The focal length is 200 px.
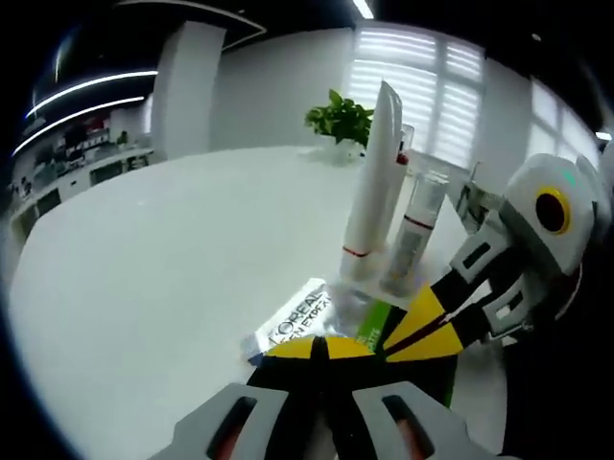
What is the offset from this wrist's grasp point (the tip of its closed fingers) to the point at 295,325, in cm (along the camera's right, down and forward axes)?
(-1.4, 1.5, 2.8)

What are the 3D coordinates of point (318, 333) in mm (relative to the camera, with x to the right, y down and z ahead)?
(1, 70, 147)

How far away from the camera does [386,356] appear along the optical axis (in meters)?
0.11

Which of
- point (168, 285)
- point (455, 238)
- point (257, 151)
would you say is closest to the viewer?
point (168, 285)

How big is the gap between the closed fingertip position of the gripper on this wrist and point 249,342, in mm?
53

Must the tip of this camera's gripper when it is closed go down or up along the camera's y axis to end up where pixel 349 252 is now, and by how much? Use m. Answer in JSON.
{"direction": "up", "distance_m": 0.041}

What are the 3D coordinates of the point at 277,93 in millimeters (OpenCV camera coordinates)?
(-542, -2088, 2249)

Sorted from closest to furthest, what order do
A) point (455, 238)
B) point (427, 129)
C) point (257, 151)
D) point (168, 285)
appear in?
point (168, 285) → point (455, 238) → point (257, 151) → point (427, 129)

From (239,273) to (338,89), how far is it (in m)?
2.63

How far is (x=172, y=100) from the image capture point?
4.872 ft

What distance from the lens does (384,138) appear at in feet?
0.45

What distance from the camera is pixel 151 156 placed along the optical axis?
1.93m

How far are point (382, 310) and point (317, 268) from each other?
0.08 metres

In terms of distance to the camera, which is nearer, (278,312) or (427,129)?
(278,312)

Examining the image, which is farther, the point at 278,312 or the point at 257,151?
the point at 257,151

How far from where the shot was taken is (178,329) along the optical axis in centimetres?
12.5

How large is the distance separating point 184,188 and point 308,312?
42.5cm

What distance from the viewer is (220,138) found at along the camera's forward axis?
2.85 meters

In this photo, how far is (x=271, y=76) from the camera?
7.064 feet

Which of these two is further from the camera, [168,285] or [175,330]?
[168,285]

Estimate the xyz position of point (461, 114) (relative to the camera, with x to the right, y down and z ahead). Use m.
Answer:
(1.629, -1.436, 1.493)

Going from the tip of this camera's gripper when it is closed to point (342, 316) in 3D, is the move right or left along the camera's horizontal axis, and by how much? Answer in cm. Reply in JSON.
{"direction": "right", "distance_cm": 2.4}

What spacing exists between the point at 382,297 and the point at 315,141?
2.58 m

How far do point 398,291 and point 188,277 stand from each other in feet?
0.72

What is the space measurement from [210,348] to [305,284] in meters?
0.11

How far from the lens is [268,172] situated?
56.8 cm

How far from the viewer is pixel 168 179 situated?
1.482 feet
